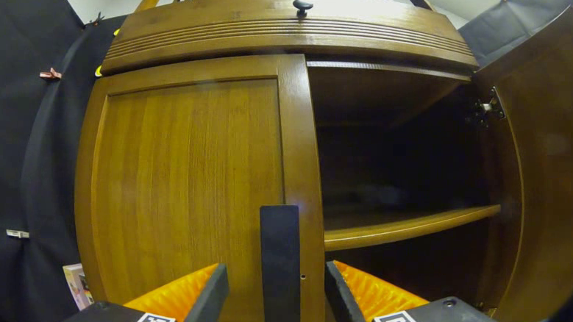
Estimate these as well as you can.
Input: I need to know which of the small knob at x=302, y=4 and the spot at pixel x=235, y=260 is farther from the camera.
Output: The small knob at x=302, y=4
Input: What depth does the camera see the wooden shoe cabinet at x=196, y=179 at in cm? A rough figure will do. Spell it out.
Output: Twenty-one centimetres
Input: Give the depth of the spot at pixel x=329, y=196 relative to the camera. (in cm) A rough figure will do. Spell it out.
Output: Fifty-seven centimetres
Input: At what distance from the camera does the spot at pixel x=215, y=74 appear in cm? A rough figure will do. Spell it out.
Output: Twenty-three centimetres
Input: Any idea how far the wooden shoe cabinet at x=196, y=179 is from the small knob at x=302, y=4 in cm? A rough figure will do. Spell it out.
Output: Twenty-seven centimetres
